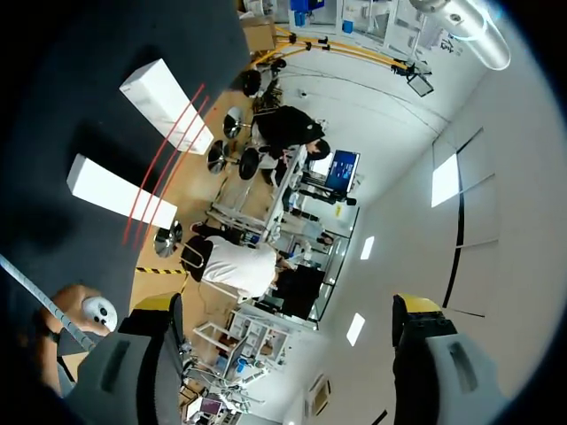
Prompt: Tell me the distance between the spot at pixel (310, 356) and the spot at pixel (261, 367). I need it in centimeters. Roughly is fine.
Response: 255

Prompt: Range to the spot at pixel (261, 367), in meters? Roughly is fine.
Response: 1.89

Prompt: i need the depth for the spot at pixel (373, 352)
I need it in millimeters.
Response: 1936

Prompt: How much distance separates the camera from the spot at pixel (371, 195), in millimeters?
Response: 4995

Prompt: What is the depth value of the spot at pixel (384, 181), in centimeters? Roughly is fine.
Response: 403

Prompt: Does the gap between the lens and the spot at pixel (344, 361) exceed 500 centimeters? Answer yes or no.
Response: No.

